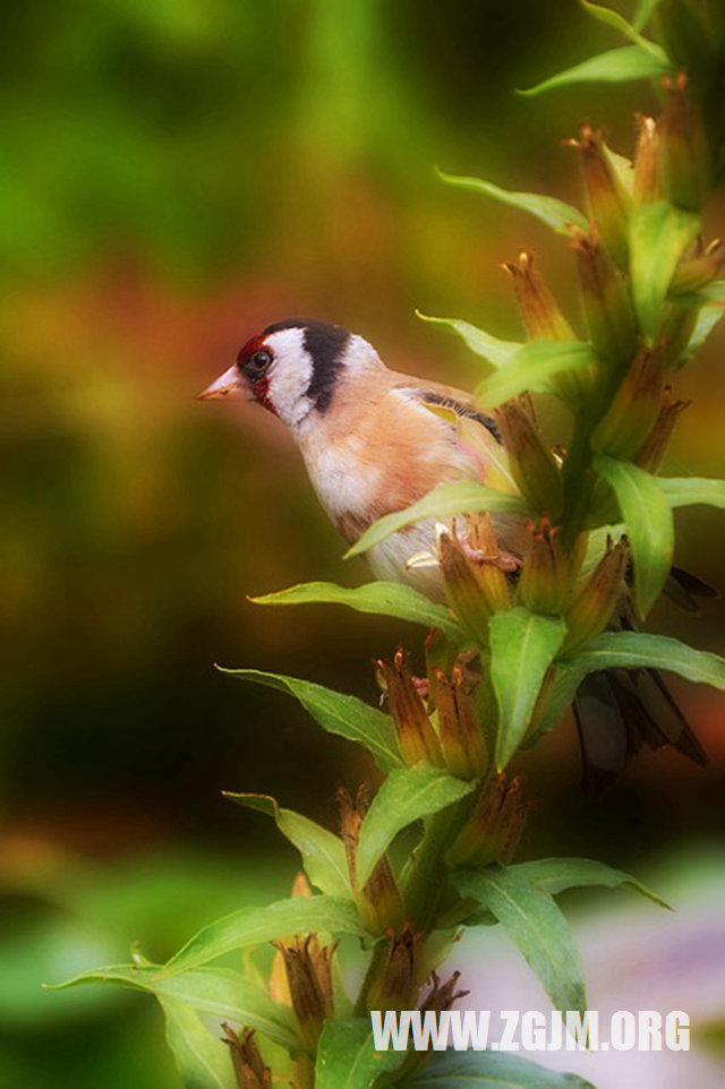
Q1. Measure how far the spot at pixel 646,376 and the flower bud near 382,876 are from each other.
Options: 4 in | 3 in | 2 in
A1. 4 in

Q2. Tell me the distance from the camera to the flower bud near 382,876.
Options: 16 in | 9 in
A2. 16 in

Q3. Judging from the image, how far is the green leaf near 205,996 from the green foliage near 372,602?
Options: 3 in | 2 in
A3. 3 in

Q4. camera to the green leaf near 205,996 distance pls
Options: 12 in | 17 in
A4. 17 in

Q5. What's the 3D distance the spot at pixel 595,392 to the spot at pixel 245,925?
Options: 9 in | 1 in | 5 in | 2 in
A5. 5 in

Q6. From the camera, how far is the dried seed head near 604,195?
Options: 40 in | 14 in | 9 in | 24 in
A6. 14 in

Q7. What's the camera's distance to the spot at pixel 245,925?
Options: 16 in | 29 in
A7. 16 in

Q8. Would you say the green foliage near 372,602 sits under 30 in away from the camera?
Options: No | Yes
A8. Yes

